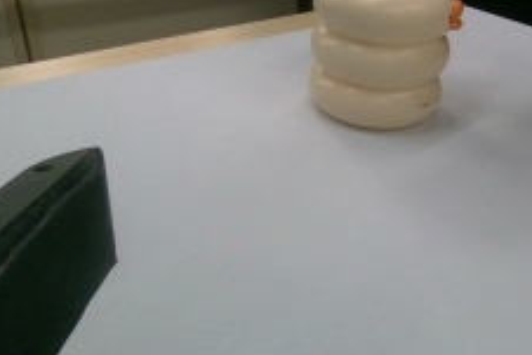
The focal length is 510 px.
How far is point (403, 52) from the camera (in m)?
0.341
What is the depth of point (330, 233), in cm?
27.2
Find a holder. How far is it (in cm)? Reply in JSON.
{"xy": [380, 45], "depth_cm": 34.1}
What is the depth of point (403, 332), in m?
0.218
